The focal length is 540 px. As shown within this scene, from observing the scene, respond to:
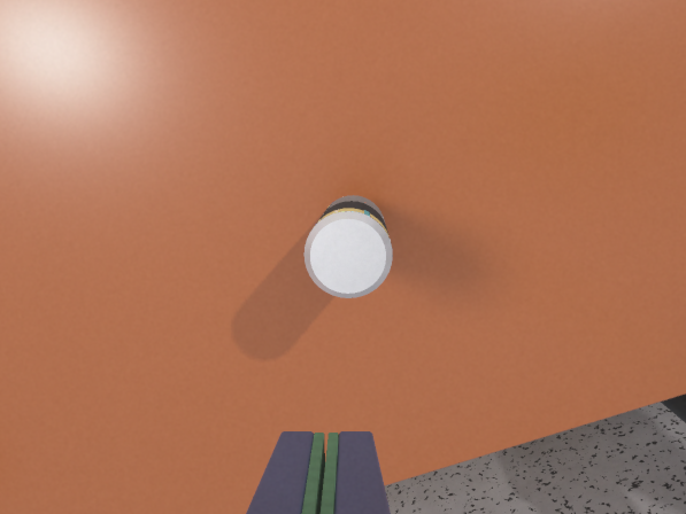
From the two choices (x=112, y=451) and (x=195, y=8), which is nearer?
(x=195, y=8)

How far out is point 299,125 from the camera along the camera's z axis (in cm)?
43.7

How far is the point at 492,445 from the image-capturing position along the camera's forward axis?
1.583ft

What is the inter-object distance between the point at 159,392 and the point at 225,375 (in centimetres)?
6.4

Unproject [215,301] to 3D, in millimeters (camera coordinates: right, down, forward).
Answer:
(-110, 38, 468)

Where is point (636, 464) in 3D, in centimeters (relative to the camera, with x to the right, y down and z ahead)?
(43.2, 30.6, 80.3)

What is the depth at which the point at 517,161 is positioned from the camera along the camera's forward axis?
43.6 centimetres

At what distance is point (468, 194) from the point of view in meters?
0.442

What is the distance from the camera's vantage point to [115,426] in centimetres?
49.4

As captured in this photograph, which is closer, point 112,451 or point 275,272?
point 275,272

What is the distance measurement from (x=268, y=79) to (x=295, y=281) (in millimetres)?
167

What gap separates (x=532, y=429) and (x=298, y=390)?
0.209 meters

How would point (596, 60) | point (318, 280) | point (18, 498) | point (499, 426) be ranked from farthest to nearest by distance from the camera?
1. point (18, 498)
2. point (499, 426)
3. point (596, 60)
4. point (318, 280)

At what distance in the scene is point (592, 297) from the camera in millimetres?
454

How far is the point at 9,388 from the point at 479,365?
42.3 centimetres

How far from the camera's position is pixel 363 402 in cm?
48.0

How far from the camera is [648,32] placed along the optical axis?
0.414 m
